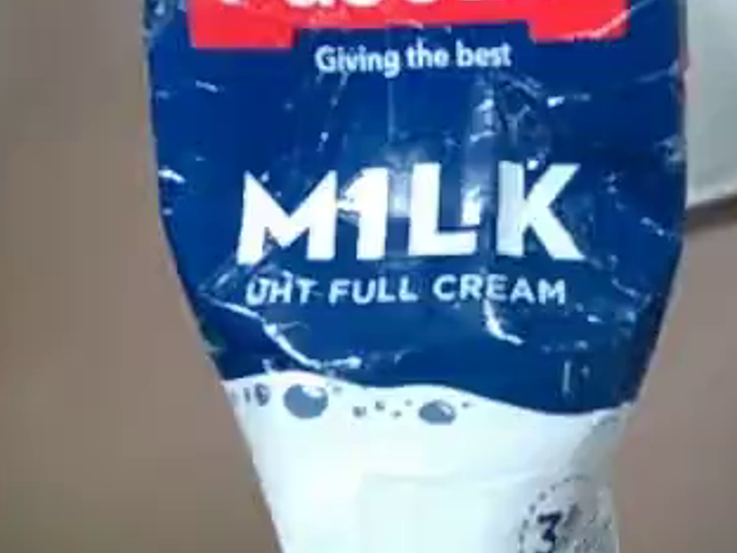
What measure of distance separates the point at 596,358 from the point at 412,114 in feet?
0.109

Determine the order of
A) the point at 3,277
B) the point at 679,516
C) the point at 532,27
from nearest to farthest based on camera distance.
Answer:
the point at 532,27 < the point at 679,516 < the point at 3,277

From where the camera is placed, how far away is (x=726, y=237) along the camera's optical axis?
0.319 metres

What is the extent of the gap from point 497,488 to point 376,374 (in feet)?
0.061

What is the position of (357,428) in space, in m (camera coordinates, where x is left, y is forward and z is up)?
(0.001, 0.102, -0.017)

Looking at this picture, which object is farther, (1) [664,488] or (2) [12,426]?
(2) [12,426]

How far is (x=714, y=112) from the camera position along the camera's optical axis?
312 mm

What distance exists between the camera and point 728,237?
0.318m

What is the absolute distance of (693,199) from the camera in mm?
316

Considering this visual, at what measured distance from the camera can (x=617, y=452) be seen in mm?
345

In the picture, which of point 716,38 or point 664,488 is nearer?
point 716,38

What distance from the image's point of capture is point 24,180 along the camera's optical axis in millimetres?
515

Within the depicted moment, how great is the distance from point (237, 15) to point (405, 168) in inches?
0.97

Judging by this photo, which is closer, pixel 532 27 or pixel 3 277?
pixel 532 27

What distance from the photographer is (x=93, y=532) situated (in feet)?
1.650

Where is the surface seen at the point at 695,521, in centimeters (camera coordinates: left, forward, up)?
(-12.3, 33.0, -9.2)

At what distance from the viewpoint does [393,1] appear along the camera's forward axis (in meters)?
0.099

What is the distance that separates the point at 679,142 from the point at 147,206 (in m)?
0.398

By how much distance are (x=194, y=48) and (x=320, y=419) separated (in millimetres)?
43

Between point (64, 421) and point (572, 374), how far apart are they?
454 mm

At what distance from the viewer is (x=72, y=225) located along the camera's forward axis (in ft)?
1.634

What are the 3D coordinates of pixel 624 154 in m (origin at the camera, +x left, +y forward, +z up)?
(-0.028, 0.097, 0.013)

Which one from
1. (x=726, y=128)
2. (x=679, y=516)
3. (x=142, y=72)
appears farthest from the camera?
(x=142, y=72)
